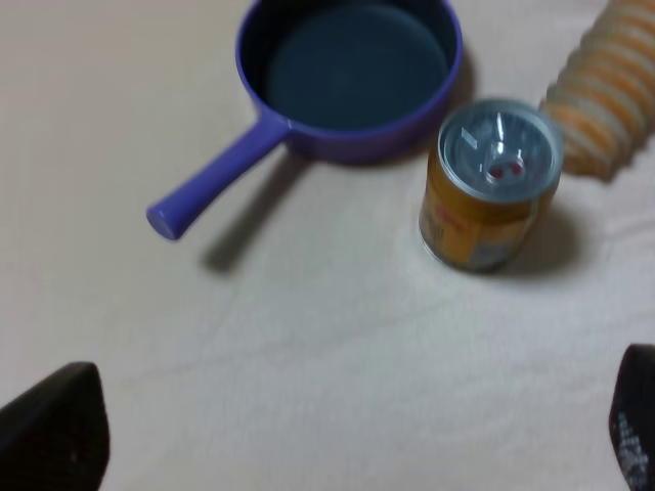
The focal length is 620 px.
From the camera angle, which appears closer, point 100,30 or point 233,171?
point 233,171

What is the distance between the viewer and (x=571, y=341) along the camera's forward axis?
0.353 meters

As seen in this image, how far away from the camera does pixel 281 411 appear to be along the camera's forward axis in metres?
0.346

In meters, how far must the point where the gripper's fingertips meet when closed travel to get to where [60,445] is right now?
0.053

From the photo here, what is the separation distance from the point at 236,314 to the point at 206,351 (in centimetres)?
2.7

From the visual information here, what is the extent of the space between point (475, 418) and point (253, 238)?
168mm

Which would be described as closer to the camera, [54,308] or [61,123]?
[54,308]

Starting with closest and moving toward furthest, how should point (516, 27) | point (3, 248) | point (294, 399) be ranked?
point (294, 399) < point (3, 248) < point (516, 27)

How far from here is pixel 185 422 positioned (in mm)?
346

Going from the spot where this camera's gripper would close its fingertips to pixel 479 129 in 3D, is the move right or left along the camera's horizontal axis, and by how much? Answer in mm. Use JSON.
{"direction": "right", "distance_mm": 70}

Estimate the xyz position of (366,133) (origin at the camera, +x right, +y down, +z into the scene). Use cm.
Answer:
(2.0, -6.9, 37.2)

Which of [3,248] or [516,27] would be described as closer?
[3,248]

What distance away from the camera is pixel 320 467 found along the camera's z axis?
333mm

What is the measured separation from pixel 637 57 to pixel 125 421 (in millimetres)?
366

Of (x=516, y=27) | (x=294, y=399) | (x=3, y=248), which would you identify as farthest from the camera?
(x=516, y=27)

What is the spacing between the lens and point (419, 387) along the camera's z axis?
13.66 inches

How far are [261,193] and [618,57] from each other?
0.233 m

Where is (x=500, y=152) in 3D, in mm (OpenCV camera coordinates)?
(82, -47, 306)

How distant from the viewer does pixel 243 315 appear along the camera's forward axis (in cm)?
36.9

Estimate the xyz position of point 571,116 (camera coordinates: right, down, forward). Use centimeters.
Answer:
(14.1, -7.9, 36.9)

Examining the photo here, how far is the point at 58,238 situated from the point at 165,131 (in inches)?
3.88

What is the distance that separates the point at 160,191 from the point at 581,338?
0.273 meters

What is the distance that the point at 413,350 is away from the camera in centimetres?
35.6

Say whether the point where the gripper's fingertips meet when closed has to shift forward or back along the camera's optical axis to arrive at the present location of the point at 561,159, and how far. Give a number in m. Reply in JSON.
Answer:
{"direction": "forward", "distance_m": 0.176}

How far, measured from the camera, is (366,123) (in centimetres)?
41.2

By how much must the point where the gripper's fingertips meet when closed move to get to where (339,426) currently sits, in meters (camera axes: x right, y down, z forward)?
(0.000, 0.067, 0.217)

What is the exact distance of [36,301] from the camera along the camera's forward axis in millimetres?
379
